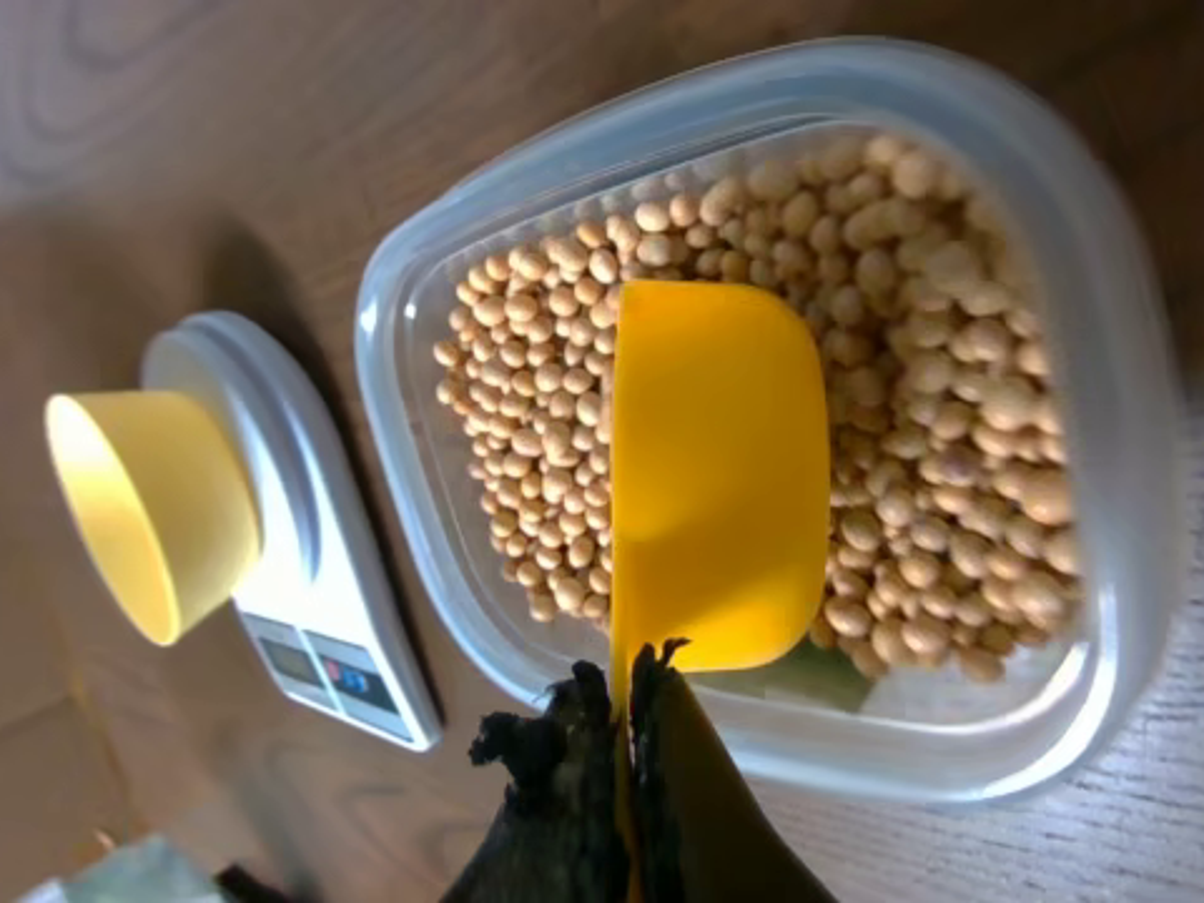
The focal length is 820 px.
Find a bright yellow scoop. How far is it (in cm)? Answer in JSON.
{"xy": [718, 405], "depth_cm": 11.5}
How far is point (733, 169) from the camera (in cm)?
13.6
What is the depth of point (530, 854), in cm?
6.2
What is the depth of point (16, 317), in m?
0.669
